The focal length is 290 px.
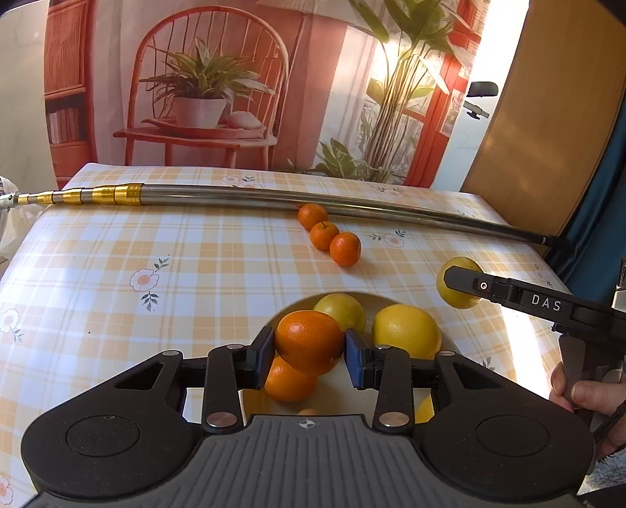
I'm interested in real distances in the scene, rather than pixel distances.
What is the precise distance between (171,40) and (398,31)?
0.565 metres

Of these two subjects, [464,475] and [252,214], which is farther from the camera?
[252,214]

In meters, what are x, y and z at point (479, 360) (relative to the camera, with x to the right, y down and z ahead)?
(0.187, 0.106, 0.263)

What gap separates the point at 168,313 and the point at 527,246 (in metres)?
0.668

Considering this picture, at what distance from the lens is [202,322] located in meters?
0.239

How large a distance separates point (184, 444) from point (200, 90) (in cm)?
77.3

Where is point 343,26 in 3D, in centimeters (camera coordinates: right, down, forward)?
(9.0, -57.3, 52.9)

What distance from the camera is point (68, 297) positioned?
21.5cm

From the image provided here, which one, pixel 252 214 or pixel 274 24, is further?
pixel 274 24

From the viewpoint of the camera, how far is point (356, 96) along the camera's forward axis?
66.7 centimetres

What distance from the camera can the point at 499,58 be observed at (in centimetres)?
63.3

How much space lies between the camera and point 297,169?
0.808m

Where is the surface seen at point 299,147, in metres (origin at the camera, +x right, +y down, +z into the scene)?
(-0.019, -0.319, 0.764)

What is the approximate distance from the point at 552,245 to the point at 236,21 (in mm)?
947

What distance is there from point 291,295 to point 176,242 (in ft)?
0.473

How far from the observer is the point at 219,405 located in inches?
2.56

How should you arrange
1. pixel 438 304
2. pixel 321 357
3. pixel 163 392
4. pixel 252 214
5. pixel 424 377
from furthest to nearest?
pixel 252 214 > pixel 438 304 > pixel 321 357 > pixel 424 377 > pixel 163 392

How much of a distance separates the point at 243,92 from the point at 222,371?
73.1 centimetres

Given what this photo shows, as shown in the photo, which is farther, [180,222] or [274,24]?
[274,24]

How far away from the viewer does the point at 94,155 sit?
2.146ft

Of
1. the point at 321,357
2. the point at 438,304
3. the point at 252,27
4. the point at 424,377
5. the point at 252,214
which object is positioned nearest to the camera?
the point at 424,377

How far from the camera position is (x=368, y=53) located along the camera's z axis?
22.94 inches

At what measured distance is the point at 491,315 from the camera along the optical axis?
31.9 cm
